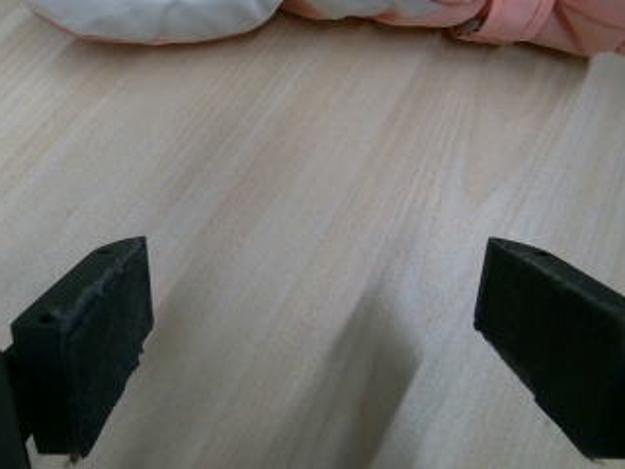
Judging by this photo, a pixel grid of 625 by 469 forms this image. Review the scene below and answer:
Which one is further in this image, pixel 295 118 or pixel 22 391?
pixel 295 118

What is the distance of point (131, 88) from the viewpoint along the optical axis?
0.130 metres

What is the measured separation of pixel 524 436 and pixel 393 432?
0.122ft

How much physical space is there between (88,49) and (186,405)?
0.114 metres

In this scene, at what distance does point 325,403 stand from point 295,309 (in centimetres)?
2.5

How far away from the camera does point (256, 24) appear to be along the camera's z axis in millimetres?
132

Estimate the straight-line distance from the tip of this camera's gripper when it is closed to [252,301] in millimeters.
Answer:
20

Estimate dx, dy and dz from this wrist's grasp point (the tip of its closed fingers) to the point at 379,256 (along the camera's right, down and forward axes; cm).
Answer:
(2.0, -0.1, 1.4)

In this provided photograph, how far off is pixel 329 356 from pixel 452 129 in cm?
8.8

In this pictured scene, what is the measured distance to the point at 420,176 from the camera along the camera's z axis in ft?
0.461

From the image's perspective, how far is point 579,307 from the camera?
0.071 metres

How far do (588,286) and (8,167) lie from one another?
5.53 inches

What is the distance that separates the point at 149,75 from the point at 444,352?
0.124 meters

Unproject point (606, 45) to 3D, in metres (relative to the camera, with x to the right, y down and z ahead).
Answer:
(0.100, -0.065, 0.153)

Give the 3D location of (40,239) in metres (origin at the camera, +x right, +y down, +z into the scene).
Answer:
(-0.074, 0.001, 0.109)

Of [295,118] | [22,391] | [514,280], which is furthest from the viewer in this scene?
[295,118]

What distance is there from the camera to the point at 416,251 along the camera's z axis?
131mm

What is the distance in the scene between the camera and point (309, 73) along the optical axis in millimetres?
146

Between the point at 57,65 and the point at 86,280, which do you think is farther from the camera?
the point at 57,65

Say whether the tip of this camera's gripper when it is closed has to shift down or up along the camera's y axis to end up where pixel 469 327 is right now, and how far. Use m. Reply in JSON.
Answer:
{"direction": "down", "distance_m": 0.019}

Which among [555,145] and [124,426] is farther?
[555,145]

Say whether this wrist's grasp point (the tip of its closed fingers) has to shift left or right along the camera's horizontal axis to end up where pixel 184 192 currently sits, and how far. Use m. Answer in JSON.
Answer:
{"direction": "left", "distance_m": 0.038}

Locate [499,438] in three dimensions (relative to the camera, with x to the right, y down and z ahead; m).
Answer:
(0.050, 0.055, 0.118)

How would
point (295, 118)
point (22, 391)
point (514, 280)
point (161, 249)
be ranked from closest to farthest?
1. point (22, 391)
2. point (514, 280)
3. point (161, 249)
4. point (295, 118)

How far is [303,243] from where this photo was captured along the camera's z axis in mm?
124

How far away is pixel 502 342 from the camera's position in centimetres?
8.8

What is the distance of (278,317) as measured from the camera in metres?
0.116
